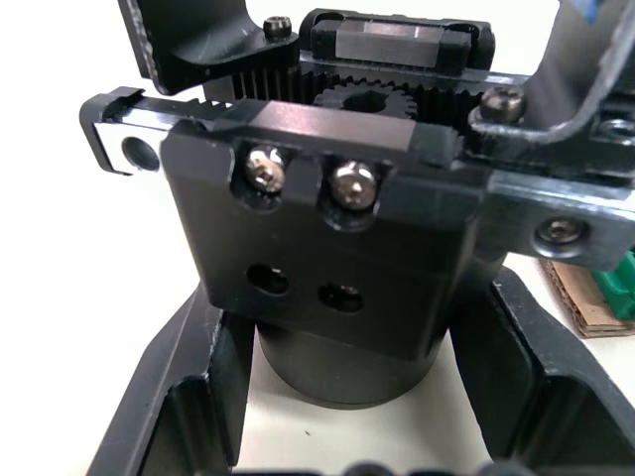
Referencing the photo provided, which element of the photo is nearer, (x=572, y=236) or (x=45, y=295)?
(x=572, y=236)

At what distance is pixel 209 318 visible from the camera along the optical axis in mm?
66

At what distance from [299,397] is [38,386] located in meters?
0.061

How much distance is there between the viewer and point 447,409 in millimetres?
88

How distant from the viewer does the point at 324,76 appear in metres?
0.069

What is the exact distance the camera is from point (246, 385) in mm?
75

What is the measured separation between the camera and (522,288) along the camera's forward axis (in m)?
0.069

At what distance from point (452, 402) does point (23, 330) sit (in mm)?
109

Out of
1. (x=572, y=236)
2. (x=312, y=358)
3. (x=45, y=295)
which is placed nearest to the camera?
(x=572, y=236)

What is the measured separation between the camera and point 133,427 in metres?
0.053

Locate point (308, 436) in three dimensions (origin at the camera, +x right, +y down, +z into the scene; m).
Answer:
(-0.002, 0.044, 0.085)

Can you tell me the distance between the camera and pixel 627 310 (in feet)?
0.318

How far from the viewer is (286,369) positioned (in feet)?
0.286

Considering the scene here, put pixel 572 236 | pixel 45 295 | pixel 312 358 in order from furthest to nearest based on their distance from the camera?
pixel 45 295
pixel 312 358
pixel 572 236

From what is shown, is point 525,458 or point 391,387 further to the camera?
point 391,387

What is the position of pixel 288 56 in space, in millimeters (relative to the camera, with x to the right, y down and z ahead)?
(-5, -31, 67)

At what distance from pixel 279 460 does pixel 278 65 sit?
78mm

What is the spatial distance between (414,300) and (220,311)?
0.033 meters

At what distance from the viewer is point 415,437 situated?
8.5 cm

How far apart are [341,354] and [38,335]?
0.081 metres

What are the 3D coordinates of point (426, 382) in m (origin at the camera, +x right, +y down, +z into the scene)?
(0.026, 0.035, 0.093)
